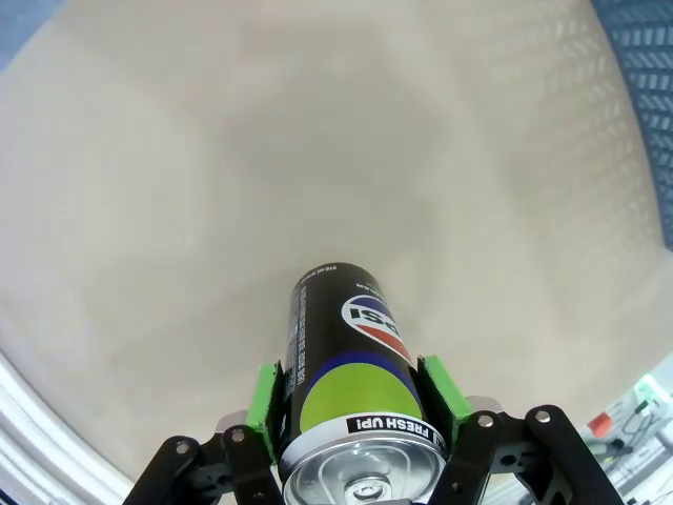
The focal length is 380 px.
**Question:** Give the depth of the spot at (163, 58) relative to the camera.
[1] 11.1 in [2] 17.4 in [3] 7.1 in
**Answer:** [3]

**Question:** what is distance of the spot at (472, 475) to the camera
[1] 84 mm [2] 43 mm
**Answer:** [1]

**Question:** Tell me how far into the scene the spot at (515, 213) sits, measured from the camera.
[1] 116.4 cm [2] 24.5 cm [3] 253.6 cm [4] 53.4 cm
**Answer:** [2]

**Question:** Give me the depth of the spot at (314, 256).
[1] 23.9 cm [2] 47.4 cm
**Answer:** [1]

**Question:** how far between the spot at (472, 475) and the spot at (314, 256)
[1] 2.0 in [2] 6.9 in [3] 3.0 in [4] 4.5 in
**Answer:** [2]

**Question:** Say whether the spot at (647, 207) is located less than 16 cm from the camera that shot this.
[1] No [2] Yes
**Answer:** [1]

